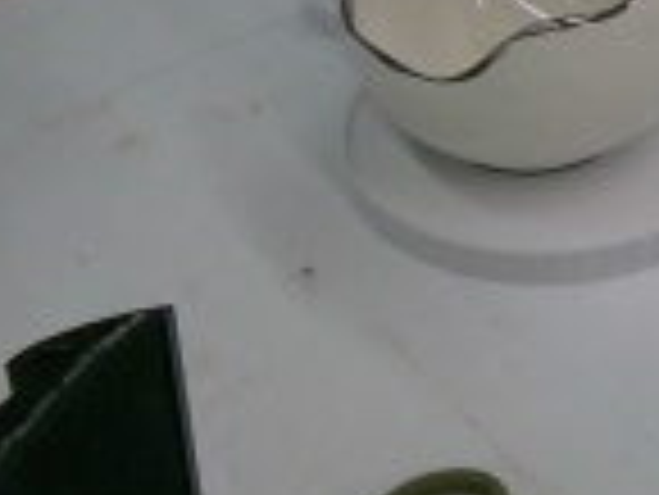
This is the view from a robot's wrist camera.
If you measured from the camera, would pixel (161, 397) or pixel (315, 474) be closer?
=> pixel (161, 397)
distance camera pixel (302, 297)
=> 36.0 cm
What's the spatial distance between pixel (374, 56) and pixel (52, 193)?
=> 16.7 cm
